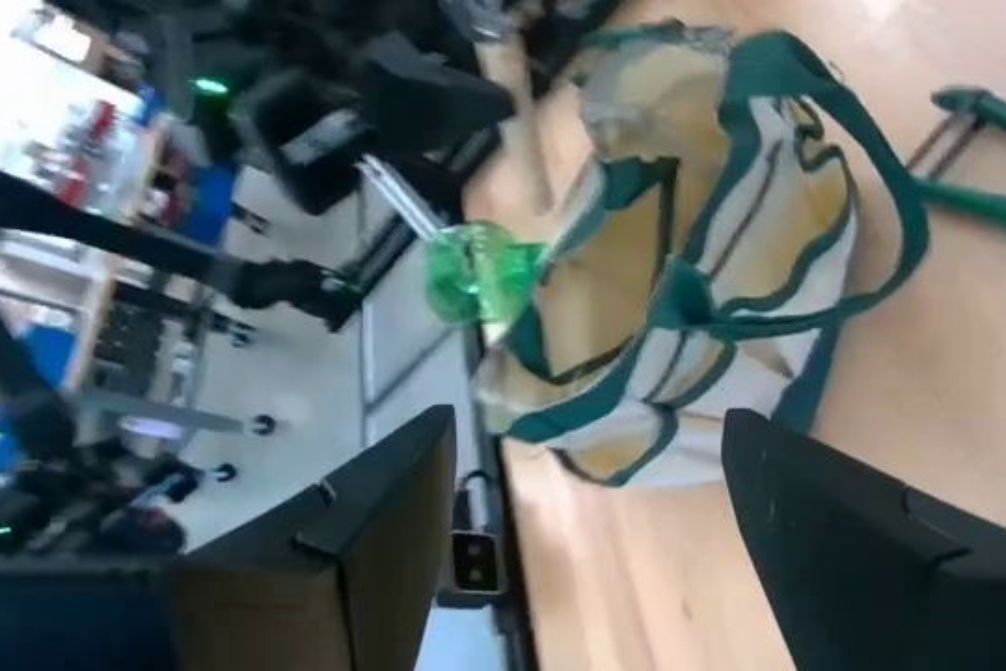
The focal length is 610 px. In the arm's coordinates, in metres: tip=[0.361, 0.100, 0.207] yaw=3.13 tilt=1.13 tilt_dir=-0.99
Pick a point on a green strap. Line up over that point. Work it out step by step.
Green strap: pixel (775, 68)
Going straight down, the gripper lands at: (991, 553)
Gap right in the image ≈ 0.018 m, after correcting for the viewing angle (in raw pixels, the point is left of the landing spot)
Gap up in the image ≈ 0.144 m
Image right, in the arm's axes = (cos(yaw), sin(yaw)) = (cos(3.13), sin(3.13)) = (-1.000, 0.012)
Image up, in the arm's axes = (-sin(yaw), cos(yaw)) = (-0.012, -1.000)
Move = gap right × image right + gap up × image up = 0.018 × (-1.000, 0.012) + 0.144 × (-0.012, -1.000) = (-0.020, -0.144) m
Goal = tip + move = (0.361, 0.100) + (-0.020, -0.144) = (0.341, -0.044) m
Length of the move = √((-0.020)² + (-0.144)²) = 0.145 m
Lined up to begin with (within 0.02 m)? 0.145 ≥ 0.02, so no
